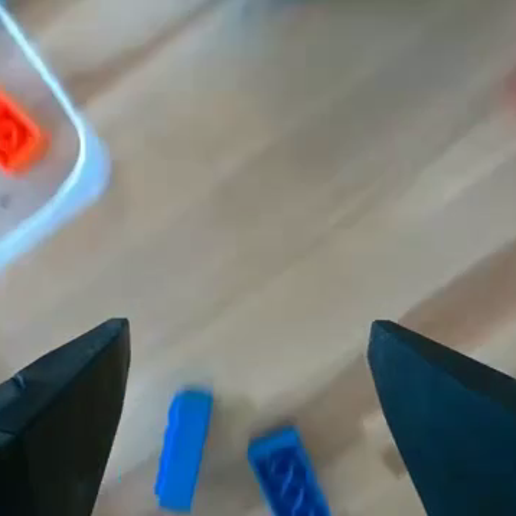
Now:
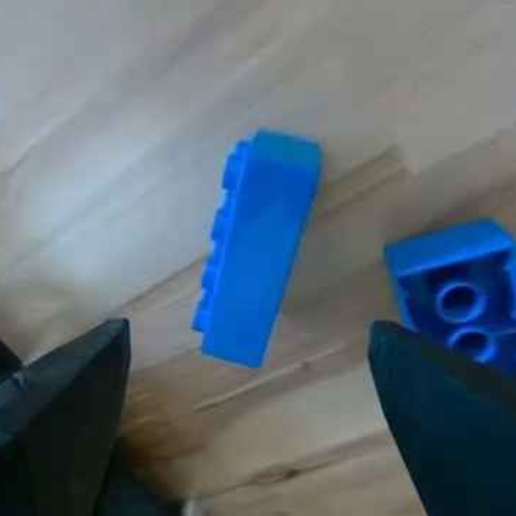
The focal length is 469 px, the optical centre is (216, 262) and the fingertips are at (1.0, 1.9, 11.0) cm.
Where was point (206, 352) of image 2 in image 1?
[162, 502]
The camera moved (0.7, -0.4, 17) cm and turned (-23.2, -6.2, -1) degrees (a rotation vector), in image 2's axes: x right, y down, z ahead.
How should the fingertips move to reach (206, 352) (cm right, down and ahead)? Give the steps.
In image 1: (162, 502)
Lens distortion: too large to triangulate
Estimated depth ≈ 13.7 cm
Right of the camera = (x − centre x) × depth / focal length = (206 − 216) × 13.7 / 469 = -0.3 cm
Down from the camera = (y − centre y) × depth / focal length = (352 − 262) × 13.7 / 469 = 2.6 cm
Offset = (right, down, depth) − fingertips = (-0.3, 2.6, 13.7) − (1.0, 1.9, 11.0) = (-1.3, 0.7, 2.7) cm
Would the fingertips close on that exact spot? no
